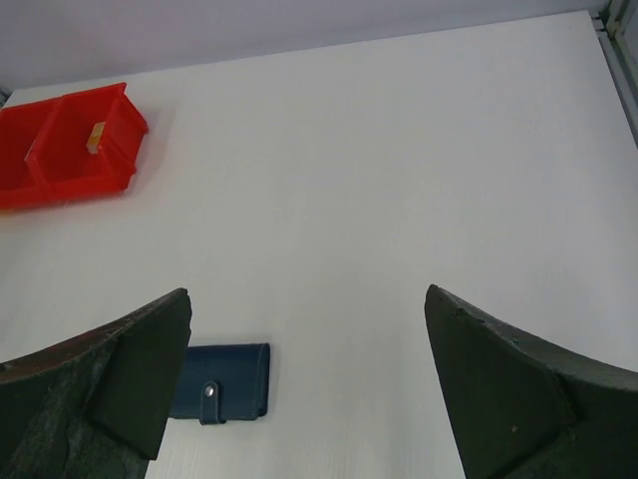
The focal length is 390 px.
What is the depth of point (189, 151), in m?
0.615
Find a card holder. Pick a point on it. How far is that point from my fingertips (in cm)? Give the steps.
Where the fingertips would meet: at (309, 296), depth ≈ 14.9 cm
Card holder: at (222, 383), depth ≈ 39.6 cm
Ahead = object depth - fingertip depth = 39.6 - 14.9 = 24.7 cm
Right of the fingertips ≈ -9.4 cm
Down from the fingertips ≈ 12.3 cm
Distance = √(ahead² + right² + down²) = √(24.7² + (-9.4)² + 12.3²) = 29.2 cm
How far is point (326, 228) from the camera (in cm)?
48.2
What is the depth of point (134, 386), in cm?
10.0
